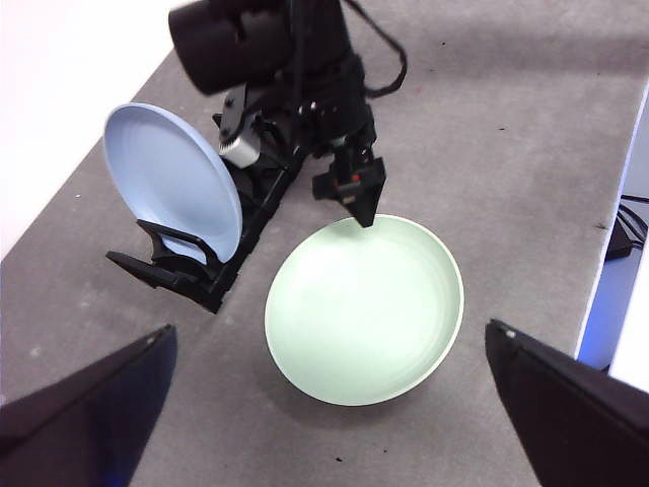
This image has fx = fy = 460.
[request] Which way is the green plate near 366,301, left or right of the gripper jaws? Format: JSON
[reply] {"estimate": "right"}
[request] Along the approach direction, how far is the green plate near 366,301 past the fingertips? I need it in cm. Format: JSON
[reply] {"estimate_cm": 30.6}
